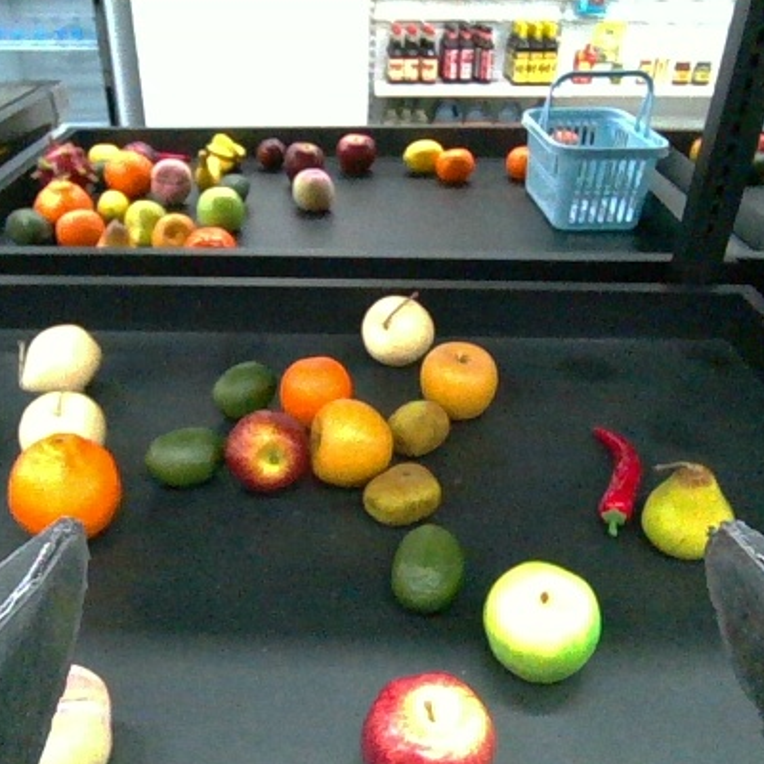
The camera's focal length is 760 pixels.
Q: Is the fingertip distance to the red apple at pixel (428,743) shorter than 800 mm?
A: yes
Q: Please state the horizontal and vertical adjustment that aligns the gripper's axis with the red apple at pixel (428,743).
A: right: 50 mm and down: 340 mm
